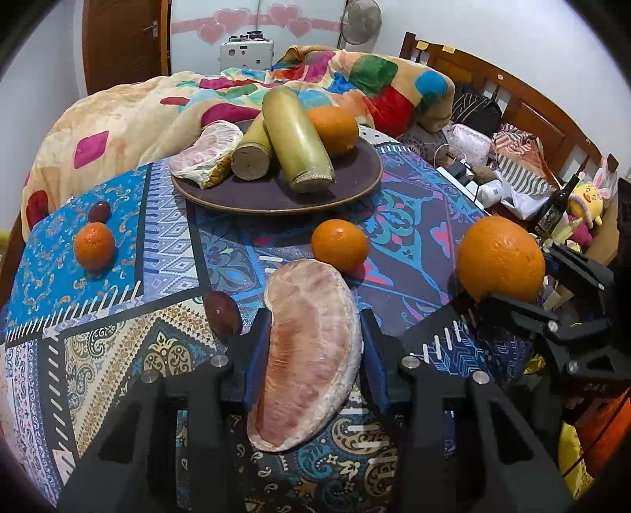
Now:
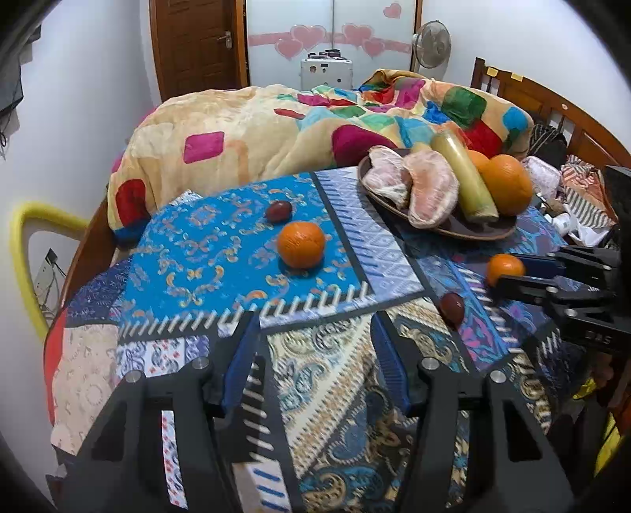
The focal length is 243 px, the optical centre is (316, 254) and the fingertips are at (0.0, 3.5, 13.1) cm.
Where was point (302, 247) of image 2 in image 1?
[83, 251]
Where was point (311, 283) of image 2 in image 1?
[99, 285]
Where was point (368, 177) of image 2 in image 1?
[173, 159]
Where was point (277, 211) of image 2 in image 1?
[95, 213]
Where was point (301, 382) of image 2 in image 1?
[79, 384]
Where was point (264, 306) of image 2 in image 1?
[66, 310]
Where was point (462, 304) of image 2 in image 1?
[230, 308]
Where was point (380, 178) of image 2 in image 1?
[185, 157]
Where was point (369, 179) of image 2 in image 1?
[172, 161]
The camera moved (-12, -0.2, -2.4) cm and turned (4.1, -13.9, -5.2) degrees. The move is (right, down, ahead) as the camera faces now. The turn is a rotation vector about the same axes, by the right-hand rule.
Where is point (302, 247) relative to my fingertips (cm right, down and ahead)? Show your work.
Match in image 1: (83, 251)
Lens distortion: too large to triangulate
Depth ~ 17.2 cm
Right of the camera = (x - centre x) * depth / focal length = (302 - 316) * 17.2 / 243 = -1.0 cm
Down from the camera = (y - centre y) * depth / focal length = (247 - 254) * 17.2 / 243 = -0.5 cm
Offset = (right, down, depth) - fingertips = (-1.0, -0.5, 17.2) - (0.0, 3.5, 13.1) = (-1.0, -4.0, 4.1) cm
If I closed now, would that point be between the fingertips? no
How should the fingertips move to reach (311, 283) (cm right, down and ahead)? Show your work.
Match in image 1: (99, 285)
Lens distortion: too large to triangulate
Depth ~ 17.7 cm
Right of the camera = (x - centre x) * depth / focal length = (311 - 316) * 17.7 / 243 = -0.4 cm
Down from the camera = (y - centre y) * depth / focal length = (283 - 254) * 17.7 / 243 = 2.1 cm
Offset = (right, down, depth) - fingertips = (-0.4, 2.1, 17.7) - (0.0, 3.5, 13.1) = (-0.4, -1.4, 4.6) cm
If I closed now, would that point be between the fingertips? no
